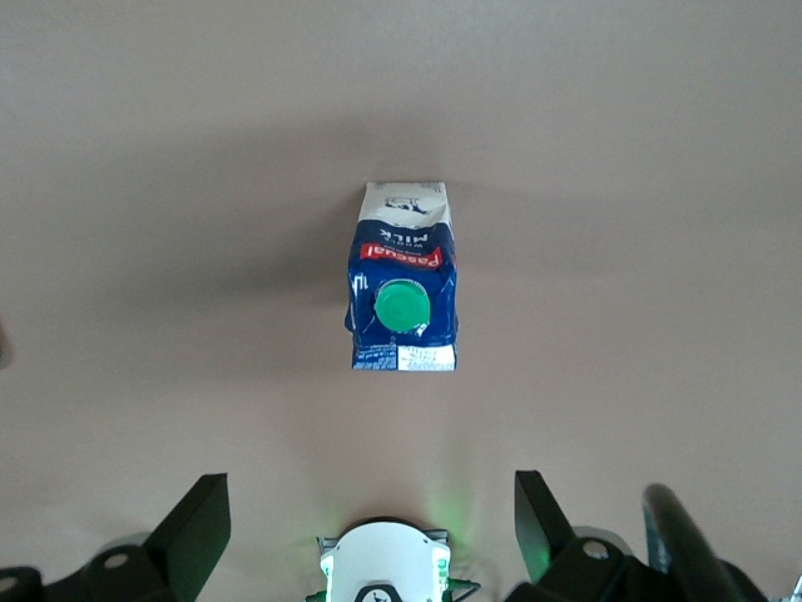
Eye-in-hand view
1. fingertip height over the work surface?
0.349 m.
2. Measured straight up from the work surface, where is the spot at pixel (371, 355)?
0.196 m.
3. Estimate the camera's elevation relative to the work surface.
0.469 m.
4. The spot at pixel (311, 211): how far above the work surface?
0.000 m.
